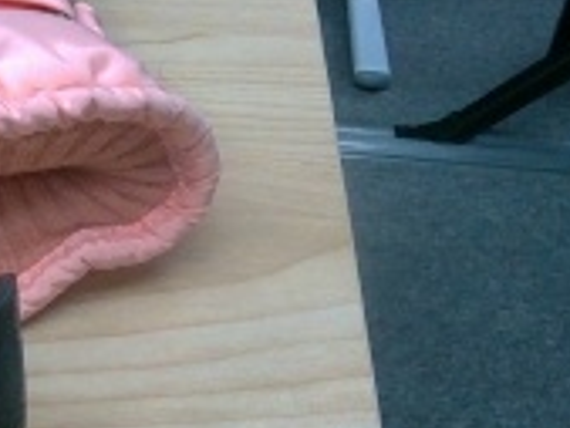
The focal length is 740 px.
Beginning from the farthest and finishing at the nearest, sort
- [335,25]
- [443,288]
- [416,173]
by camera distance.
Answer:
[335,25] > [416,173] > [443,288]

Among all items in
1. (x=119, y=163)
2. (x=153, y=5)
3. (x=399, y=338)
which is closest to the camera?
(x=119, y=163)

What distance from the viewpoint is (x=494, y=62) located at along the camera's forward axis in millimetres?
1619

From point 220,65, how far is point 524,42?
5.235 ft

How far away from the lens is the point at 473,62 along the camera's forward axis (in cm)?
160.9

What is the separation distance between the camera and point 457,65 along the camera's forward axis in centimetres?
158.4

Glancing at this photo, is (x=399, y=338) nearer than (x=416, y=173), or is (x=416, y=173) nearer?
(x=399, y=338)

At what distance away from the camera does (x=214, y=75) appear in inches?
9.53

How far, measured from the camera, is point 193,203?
158 mm

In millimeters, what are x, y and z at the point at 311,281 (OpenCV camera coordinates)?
(6, 16, 177)

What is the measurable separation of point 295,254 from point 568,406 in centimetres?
87.6

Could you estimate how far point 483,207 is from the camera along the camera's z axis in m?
1.241

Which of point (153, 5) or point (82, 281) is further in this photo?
point (153, 5)

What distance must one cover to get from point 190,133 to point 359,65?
4.466 ft

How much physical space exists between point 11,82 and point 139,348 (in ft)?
0.202

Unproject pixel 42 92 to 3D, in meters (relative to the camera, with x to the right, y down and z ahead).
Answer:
(-0.042, -0.021, 0.125)

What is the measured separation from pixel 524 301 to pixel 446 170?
1.027ft

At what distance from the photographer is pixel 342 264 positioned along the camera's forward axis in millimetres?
183

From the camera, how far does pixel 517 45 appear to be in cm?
169.6

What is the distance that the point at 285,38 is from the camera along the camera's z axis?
0.874 feet

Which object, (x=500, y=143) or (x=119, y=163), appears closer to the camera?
(x=119, y=163)

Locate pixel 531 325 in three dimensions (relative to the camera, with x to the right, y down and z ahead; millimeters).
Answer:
(344, 158, 1048)

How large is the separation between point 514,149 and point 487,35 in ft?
1.498
